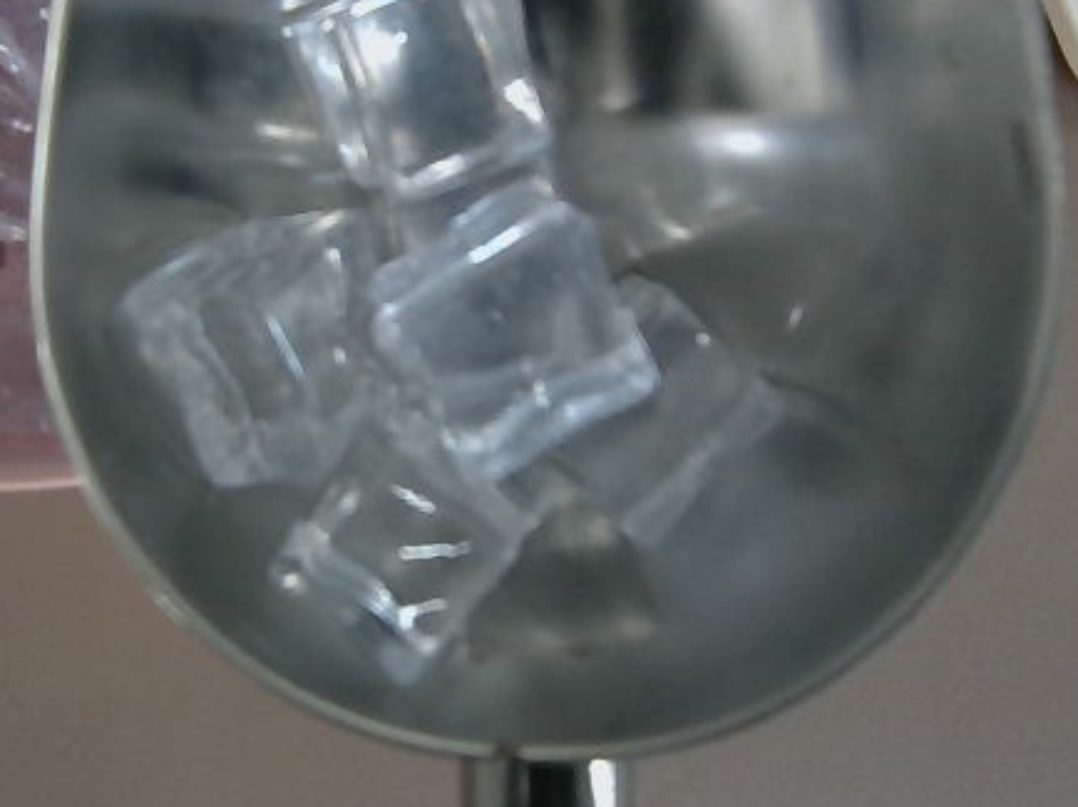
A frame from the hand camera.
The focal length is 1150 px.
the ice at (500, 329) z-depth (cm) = 12
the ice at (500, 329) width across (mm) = 25
